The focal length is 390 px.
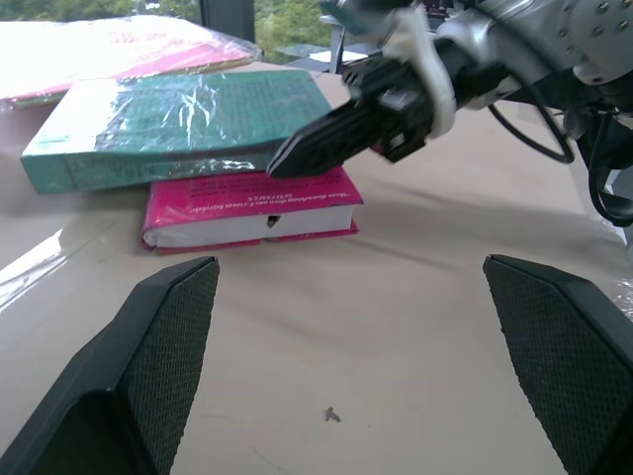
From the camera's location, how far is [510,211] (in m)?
0.35

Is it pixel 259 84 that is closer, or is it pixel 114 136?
pixel 114 136

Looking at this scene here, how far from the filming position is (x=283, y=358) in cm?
20.6

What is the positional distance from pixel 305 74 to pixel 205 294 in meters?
0.39

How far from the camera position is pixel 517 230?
32.6 centimetres

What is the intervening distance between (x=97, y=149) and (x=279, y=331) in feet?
0.64

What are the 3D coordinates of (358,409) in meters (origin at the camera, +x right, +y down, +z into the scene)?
(0.018, 0.082, 0.187)

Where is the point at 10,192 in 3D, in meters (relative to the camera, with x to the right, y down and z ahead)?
(-0.249, -0.039, 0.304)

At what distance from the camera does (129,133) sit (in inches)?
12.05

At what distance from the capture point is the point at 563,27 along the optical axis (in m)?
0.24

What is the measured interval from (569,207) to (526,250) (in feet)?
0.34

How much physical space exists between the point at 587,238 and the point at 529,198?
64mm

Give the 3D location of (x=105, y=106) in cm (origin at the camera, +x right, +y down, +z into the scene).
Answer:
(-19.3, -12.1, 34.2)

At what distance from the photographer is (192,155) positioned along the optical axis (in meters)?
0.29

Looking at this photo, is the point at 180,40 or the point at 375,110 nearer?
the point at 375,110

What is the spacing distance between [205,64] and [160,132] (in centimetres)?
23.3

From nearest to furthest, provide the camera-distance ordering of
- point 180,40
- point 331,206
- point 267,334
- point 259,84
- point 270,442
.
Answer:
point 270,442, point 267,334, point 331,206, point 259,84, point 180,40

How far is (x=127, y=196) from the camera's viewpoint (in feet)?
1.02

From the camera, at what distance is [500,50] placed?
0.24m

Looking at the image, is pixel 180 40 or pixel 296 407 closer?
pixel 296 407

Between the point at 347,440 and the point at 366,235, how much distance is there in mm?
159

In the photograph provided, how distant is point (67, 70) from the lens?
1.371 feet

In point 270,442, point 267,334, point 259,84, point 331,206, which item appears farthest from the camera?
point 259,84
